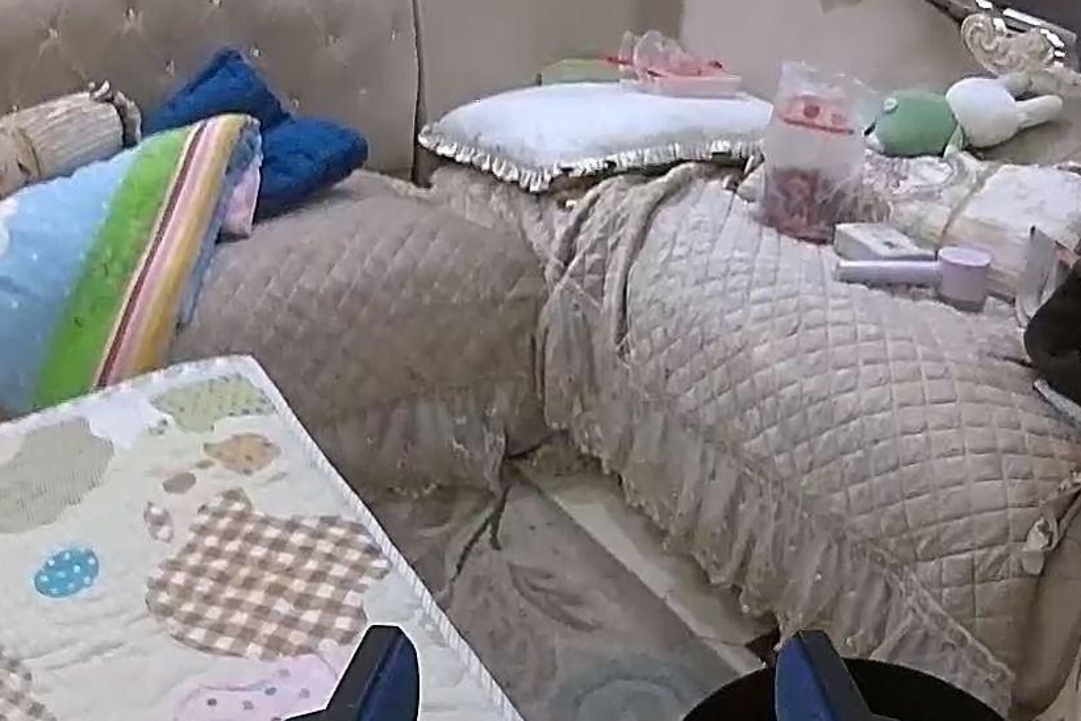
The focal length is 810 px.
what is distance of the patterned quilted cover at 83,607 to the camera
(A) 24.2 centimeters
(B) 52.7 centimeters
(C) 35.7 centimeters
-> (C) 35.7 centimeters
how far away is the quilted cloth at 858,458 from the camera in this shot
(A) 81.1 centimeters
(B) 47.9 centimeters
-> (A) 81.1 centimeters
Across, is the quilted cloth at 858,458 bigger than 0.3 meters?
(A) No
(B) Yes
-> (B) Yes
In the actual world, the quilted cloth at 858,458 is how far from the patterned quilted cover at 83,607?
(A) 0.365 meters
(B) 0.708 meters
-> (B) 0.708 meters
